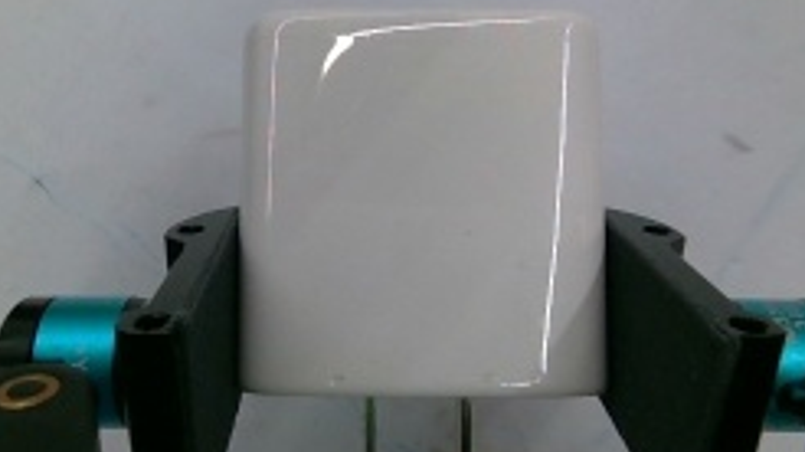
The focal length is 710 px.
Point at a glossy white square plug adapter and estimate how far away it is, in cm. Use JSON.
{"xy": [423, 207], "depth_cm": 9.3}
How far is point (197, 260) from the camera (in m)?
0.089
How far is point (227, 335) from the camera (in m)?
0.093
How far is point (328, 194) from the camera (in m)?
0.094
